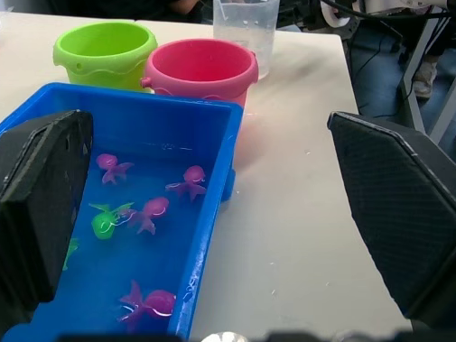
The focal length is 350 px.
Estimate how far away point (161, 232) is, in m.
0.281
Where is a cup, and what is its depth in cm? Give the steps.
Position in the image: (246, 25)
Endpoints: (212, 24), (273, 34)
Span in pixels = √((273 - 212)² + (34 - 24)²) = 62 px
Actual span ≈ 8.2 cm
Depth = focal length · actual span / span in pixels = 350 · 8.2 / 62 = 46.3 cm
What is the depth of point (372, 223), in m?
0.079
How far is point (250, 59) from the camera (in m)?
0.361
